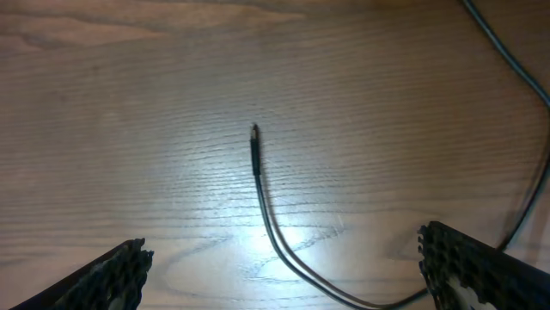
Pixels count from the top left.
The surface at [390, 207] is at a depth of 24.8 cm.
Looking at the surface at [522, 248] and the surface at [443, 286], what sits nearer the lens is the surface at [443, 286].
Of the pair the surface at [29, 276] and the surface at [79, 74], the one farther out is the surface at [29, 276].
